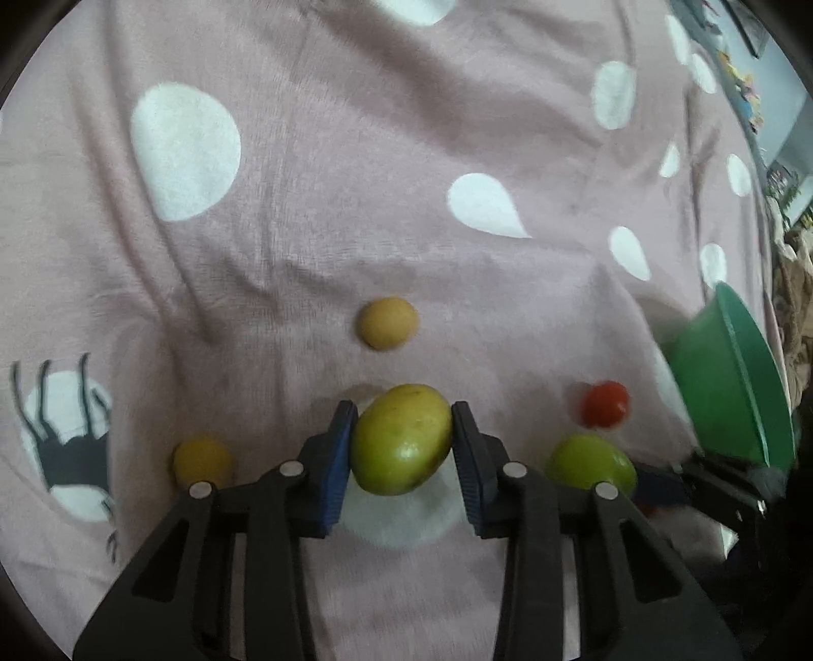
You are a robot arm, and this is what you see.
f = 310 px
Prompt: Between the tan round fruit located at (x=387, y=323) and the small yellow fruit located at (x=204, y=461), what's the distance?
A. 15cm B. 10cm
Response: B.

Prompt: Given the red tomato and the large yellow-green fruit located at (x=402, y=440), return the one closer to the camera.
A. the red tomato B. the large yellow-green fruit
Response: B.

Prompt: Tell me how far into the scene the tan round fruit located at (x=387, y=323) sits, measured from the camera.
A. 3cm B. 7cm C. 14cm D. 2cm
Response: C.

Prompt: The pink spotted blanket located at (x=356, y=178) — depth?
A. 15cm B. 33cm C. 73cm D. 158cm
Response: A.

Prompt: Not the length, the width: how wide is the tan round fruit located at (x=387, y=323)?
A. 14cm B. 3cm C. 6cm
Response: B.

